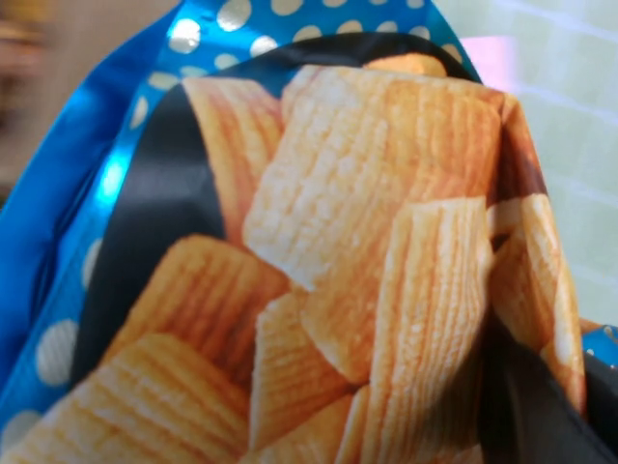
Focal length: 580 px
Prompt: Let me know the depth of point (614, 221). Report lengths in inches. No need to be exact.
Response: 16

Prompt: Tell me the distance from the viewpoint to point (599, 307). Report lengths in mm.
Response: 408

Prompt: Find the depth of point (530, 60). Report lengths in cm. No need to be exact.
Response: 43

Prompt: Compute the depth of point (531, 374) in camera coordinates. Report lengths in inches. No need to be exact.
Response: 4

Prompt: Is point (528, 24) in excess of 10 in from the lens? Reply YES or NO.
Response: YES.

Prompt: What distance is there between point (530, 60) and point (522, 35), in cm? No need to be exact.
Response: 2

